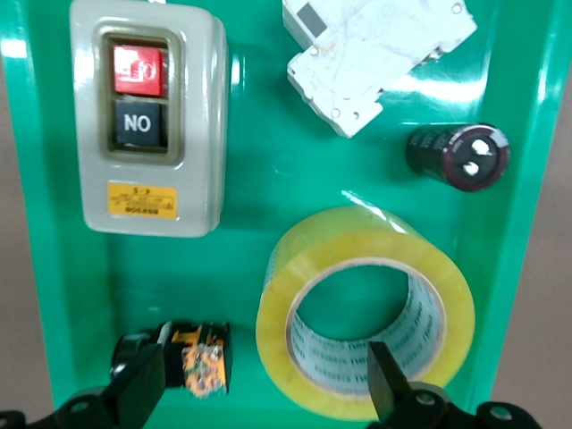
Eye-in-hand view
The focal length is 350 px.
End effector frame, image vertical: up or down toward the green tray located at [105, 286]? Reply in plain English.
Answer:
To line up on the green tray, the camera view shows the gripper should go up.
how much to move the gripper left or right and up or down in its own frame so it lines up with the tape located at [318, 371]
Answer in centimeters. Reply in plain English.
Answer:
To line the gripper up with the tape located at [318, 371] in its own frame, it should move 2.7 cm to the right and 2.7 cm down.
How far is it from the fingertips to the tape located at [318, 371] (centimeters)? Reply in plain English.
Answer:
The straight-line distance between the gripper tips and the tape is 4.8 cm.
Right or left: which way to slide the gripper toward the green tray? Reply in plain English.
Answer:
Relative to the gripper, the green tray is on the left.
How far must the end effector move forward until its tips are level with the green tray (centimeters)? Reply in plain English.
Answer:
The remaining forward travel before the fingers are even with the green tray is 4.7 cm.
